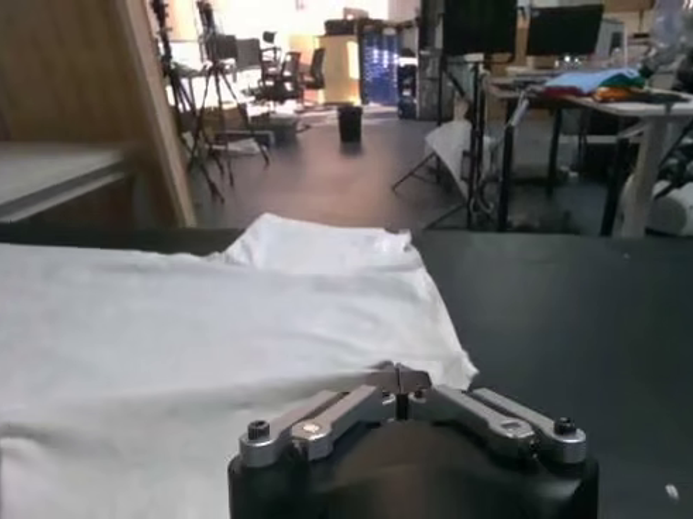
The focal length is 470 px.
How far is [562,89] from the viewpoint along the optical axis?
5.165 feet

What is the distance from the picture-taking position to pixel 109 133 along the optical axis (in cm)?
137.4

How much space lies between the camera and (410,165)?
3.948 m

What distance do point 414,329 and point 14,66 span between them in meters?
1.497

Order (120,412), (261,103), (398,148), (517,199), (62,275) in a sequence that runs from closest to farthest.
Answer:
(120,412), (62,275), (517,199), (398,148), (261,103)

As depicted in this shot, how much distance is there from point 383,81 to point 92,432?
636.0 centimetres

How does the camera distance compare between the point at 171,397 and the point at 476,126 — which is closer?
the point at 171,397

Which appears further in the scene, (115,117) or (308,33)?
(308,33)

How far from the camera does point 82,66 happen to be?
130.3cm

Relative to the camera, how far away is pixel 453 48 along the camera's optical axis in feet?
6.571

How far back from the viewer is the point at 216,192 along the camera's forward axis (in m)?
3.457

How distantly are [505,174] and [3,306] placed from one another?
1.952 meters

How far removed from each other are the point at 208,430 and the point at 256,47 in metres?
6.021

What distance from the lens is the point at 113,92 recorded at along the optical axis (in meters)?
1.322

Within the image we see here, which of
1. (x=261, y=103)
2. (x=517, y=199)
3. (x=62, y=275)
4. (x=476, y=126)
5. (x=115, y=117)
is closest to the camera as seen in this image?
(x=62, y=275)

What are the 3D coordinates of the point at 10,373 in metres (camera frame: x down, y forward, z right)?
(0.080, 0.337, -0.235)

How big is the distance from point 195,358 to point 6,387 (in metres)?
0.123

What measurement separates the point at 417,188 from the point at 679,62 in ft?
5.638

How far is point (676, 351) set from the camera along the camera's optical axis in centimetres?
30.2

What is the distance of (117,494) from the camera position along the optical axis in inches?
9.35

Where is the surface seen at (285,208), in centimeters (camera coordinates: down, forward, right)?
(-34.4, 315.6, -40.2)

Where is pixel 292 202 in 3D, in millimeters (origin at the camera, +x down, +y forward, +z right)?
(-396, 3271, -367)

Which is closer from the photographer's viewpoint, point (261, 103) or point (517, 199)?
point (517, 199)
